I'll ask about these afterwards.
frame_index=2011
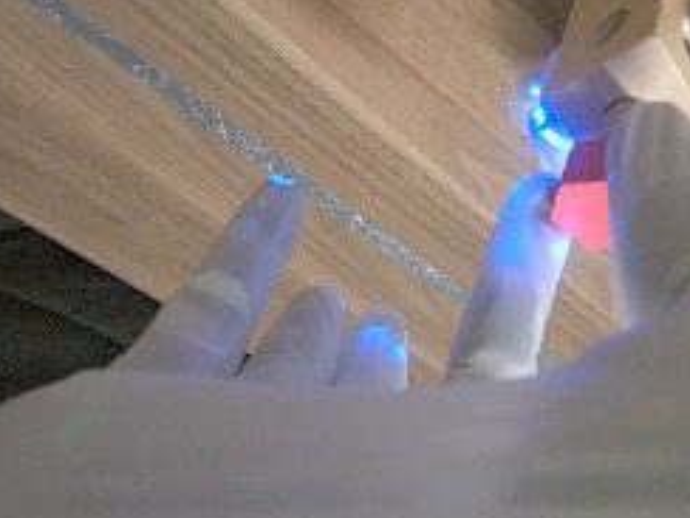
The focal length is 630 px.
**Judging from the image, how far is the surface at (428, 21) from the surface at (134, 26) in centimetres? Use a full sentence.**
distance from the surface at (428, 21) to the surface at (134, 26) is roughly 16.9 centimetres

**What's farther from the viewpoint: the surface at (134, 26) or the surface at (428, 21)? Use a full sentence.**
As for the surface at (134, 26) and the surface at (428, 21), the farther away is the surface at (134, 26).

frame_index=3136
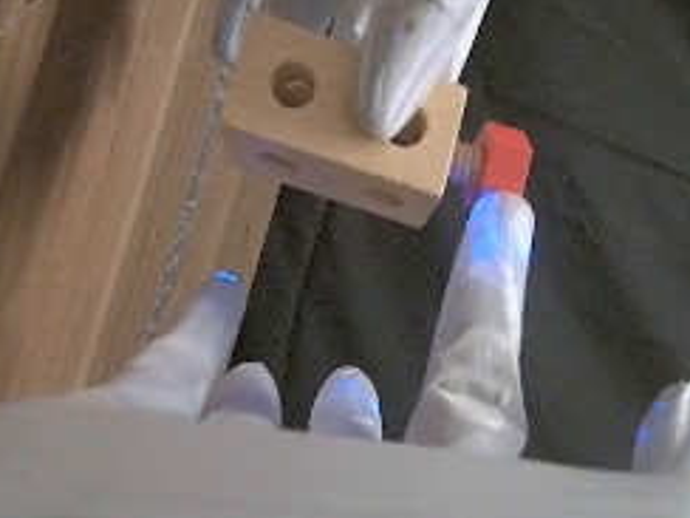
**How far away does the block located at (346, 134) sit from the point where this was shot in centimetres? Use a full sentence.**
From the viewpoint of this photo, the block located at (346, 134) is 14.7 centimetres away.

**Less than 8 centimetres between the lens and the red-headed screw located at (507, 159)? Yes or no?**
no

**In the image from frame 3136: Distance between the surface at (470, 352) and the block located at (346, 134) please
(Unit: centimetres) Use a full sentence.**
As the crow flies, the surface at (470, 352) to the block located at (346, 134) is 5.4 centimetres.

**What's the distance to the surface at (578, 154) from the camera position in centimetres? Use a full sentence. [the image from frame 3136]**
Measured from the camera, the surface at (578, 154) is 68.3 centimetres away.

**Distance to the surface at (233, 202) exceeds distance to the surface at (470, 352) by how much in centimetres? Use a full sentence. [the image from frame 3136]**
Compared with the surface at (470, 352), the surface at (233, 202) is farther from the lens by 38.1 centimetres.

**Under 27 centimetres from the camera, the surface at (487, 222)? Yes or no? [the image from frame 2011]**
no

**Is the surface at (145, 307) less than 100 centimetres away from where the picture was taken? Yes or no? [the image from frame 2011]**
yes

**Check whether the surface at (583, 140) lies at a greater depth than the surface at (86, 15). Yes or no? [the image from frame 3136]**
yes

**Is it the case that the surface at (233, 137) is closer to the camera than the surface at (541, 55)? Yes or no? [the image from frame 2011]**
no

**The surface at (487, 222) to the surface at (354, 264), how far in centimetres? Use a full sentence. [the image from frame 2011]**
The distance from the surface at (487, 222) to the surface at (354, 264) is 11.7 centimetres.

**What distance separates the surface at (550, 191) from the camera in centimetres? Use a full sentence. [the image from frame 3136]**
The distance from the camera to the surface at (550, 191) is 67.7 centimetres.

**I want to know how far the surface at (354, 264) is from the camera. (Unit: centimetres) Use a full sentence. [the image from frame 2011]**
Along the camera's viewing axis, the surface at (354, 264) is 47.9 centimetres out.

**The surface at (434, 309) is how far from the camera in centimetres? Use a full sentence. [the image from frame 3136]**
The photo places the surface at (434, 309) at a depth of 65.6 centimetres.

